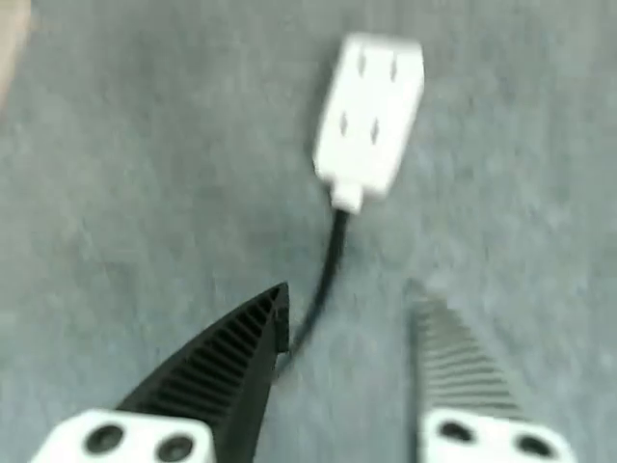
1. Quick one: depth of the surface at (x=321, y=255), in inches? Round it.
I'd estimate 6 inches.
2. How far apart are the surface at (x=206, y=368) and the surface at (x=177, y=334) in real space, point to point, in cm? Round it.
9 centimetres or so.
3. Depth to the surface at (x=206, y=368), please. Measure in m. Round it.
Estimated at 0.09 metres.
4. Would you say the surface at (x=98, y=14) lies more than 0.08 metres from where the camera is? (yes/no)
Yes
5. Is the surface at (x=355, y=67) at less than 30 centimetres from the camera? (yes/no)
Yes
